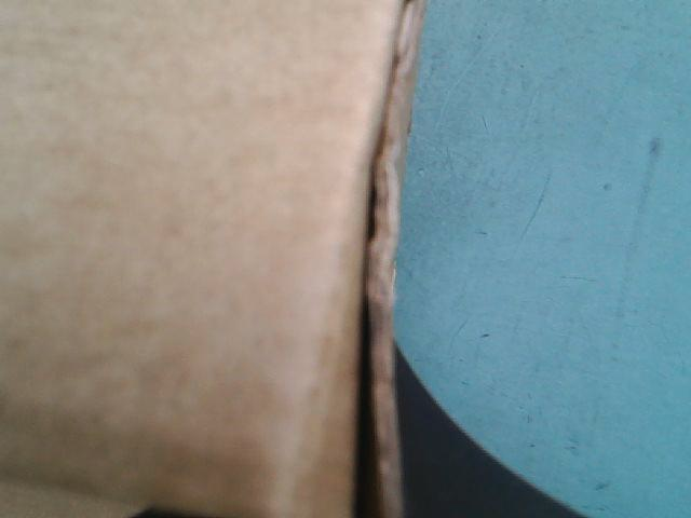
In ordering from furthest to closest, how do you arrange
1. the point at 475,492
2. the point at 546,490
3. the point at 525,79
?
the point at 525,79 → the point at 546,490 → the point at 475,492

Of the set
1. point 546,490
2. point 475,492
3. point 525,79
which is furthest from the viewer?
point 525,79

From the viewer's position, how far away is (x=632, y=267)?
292 mm

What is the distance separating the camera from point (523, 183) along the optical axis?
301mm

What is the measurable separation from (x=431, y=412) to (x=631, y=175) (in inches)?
10.49

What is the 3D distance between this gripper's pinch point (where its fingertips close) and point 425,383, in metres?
0.169

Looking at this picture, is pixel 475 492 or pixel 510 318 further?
pixel 510 318

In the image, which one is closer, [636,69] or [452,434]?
[452,434]

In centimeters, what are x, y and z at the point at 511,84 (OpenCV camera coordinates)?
(9.8, -8.8, 31.4)

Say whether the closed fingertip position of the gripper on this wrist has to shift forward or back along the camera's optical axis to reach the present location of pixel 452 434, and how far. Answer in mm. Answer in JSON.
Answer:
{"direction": "back", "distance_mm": 41}

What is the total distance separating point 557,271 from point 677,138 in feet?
0.346

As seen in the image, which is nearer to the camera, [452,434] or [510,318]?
[452,434]

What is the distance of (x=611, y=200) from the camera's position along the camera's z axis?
0.299 meters

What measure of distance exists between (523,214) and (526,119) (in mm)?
57

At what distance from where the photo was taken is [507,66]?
317 millimetres

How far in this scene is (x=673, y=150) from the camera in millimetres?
304

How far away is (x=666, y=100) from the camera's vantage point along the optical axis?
1.018 ft

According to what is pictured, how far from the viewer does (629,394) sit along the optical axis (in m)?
0.279

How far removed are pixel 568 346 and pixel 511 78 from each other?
0.511 feet

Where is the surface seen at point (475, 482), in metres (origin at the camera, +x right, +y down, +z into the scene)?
(0.016, 0.031, 0.067)

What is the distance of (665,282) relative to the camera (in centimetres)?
29.0

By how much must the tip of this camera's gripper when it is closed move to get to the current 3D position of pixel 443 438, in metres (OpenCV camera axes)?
(0.013, -0.002, -0.044)

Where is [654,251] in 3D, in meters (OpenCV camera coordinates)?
(0.169, 0.010, 0.293)

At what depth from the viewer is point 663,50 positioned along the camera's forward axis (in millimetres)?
317

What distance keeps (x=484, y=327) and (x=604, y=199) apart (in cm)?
9.9

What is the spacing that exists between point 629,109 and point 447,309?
15.8 cm

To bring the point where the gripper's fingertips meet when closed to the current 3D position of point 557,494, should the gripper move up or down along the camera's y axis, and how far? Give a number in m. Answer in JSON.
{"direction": "down", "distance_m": 0.099}
